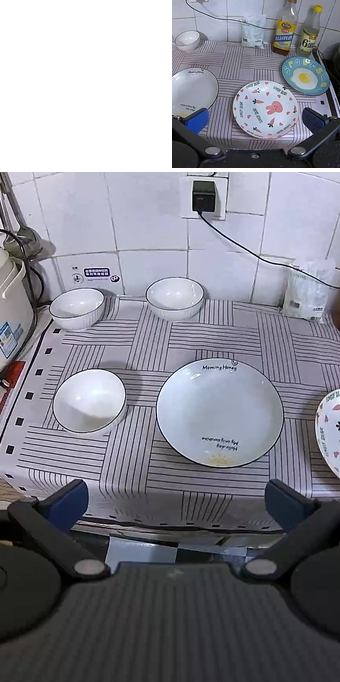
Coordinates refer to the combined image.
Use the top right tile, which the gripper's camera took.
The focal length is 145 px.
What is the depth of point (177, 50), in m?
0.620
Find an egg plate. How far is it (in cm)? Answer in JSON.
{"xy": [304, 75], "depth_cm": 56.9}
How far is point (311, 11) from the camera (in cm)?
56.0
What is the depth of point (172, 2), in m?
0.519
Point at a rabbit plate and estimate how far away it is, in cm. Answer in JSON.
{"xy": [266, 109], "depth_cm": 45.4}
